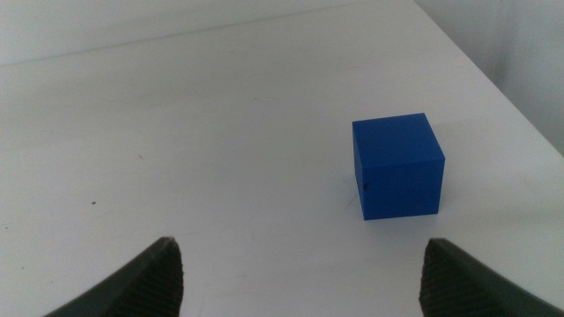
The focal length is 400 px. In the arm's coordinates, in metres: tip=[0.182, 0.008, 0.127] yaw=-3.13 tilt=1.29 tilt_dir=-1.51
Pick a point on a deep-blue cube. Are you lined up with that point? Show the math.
Deep-blue cube: at (398, 152)
Spot straight below the gripper: below the image
Offset right in the image ≈ 0.057 m
Offset up in the image ≈ 0.128 m
Image right, in the arm's axes = (cos(yaw), sin(yaw)) = (cos(-3.13), sin(-3.13)) = (-1.000, -0.012)
Image up, in the arm's axes = (-sin(yaw), cos(yaw)) = (0.012, -1.000)
Move = offset right · image right + offset up · image up = 0.057 · (-1.000, -0.012) + 0.128 · (0.012, -1.000) = (-0.055, -0.129) m
Goal = tip + move = (0.182, 0.008) + (-0.055, -0.129) = (0.127, -0.121) m
Length of the move = √((-0.055)² + (-0.129)²) = 0.140 m
Lined up (within 0.02 m)? 0.140 ≥ 0.02, so no
